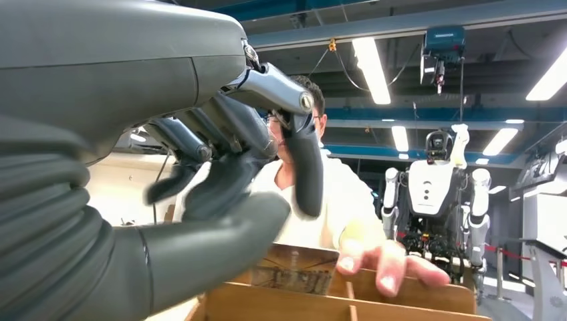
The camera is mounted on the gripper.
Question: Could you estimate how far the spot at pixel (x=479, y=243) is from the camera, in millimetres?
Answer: 1571

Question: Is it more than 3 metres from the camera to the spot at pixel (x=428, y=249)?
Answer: No.

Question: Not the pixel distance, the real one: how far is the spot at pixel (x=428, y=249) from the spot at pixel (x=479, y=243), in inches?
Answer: 11.1

